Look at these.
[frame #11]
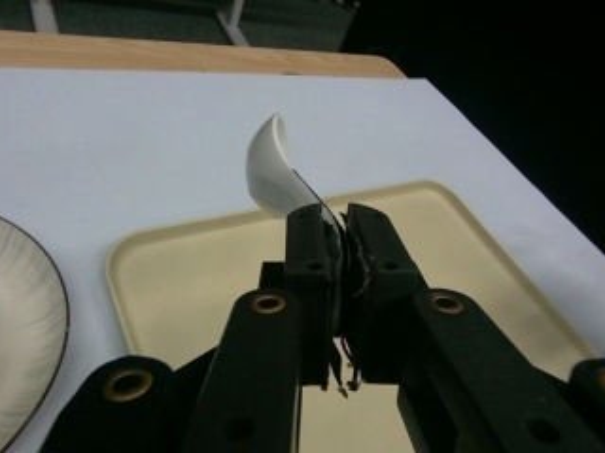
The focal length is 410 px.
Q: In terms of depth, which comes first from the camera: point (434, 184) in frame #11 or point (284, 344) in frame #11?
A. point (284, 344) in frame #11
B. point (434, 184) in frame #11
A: A.
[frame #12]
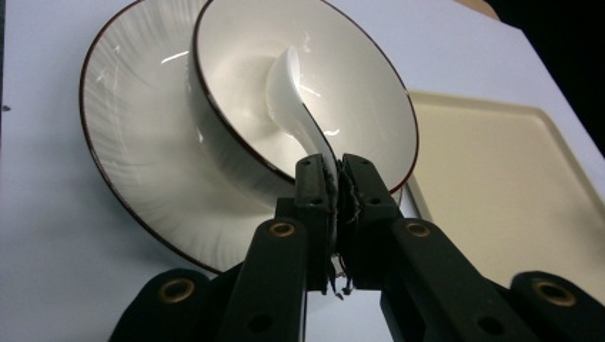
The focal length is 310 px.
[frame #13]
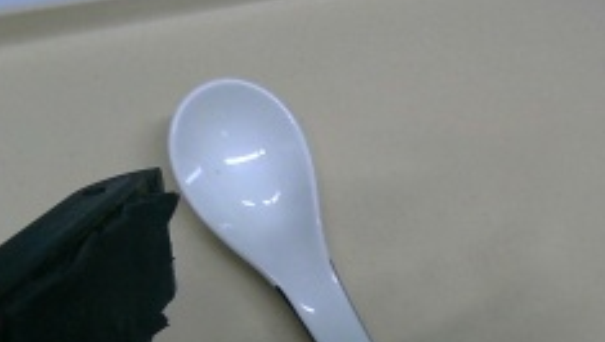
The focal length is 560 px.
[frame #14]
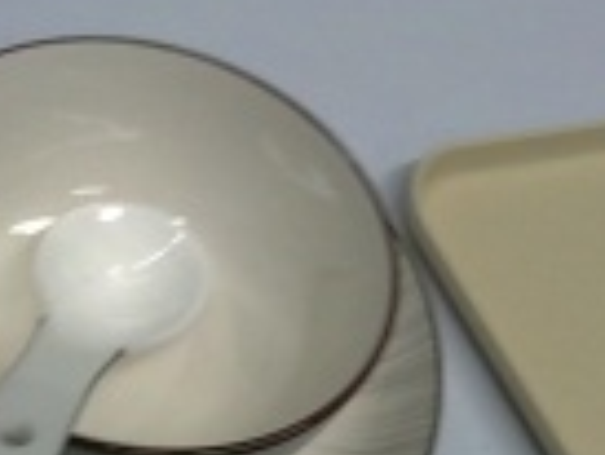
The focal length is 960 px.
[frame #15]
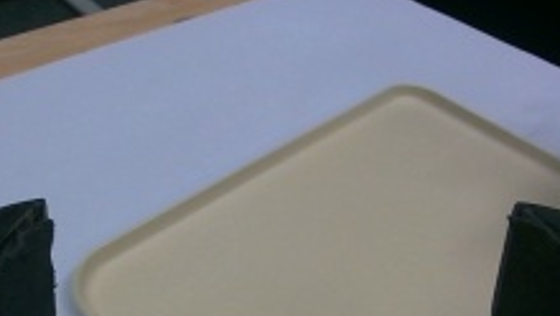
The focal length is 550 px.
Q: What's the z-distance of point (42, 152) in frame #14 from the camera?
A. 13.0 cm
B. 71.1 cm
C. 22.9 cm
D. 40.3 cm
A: C.
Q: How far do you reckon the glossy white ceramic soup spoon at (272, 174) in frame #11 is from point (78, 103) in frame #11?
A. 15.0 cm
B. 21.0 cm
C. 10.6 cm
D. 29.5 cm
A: D.
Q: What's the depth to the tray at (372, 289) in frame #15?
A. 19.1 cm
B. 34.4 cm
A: B.
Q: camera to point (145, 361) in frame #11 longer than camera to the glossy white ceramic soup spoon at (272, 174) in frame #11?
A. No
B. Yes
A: A.
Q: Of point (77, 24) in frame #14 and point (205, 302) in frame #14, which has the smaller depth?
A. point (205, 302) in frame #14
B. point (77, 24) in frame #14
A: A.
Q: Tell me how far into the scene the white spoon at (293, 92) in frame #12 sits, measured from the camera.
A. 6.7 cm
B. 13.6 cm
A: B.
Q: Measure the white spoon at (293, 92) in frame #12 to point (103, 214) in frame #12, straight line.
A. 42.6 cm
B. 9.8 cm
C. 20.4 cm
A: B.
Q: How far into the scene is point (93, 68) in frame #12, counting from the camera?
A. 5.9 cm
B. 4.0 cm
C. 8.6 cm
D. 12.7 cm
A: D.
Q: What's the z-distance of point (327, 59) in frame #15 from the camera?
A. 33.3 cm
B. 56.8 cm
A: B.
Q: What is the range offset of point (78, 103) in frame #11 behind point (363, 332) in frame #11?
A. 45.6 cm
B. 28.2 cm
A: B.
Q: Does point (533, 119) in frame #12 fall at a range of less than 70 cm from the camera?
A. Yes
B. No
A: A.
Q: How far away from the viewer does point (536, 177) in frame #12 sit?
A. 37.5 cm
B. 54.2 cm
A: A.
